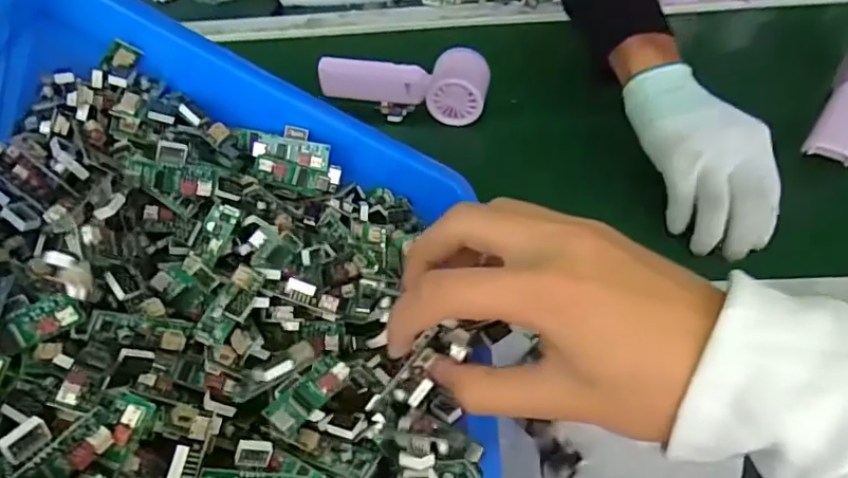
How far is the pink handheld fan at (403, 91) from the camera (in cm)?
60.5
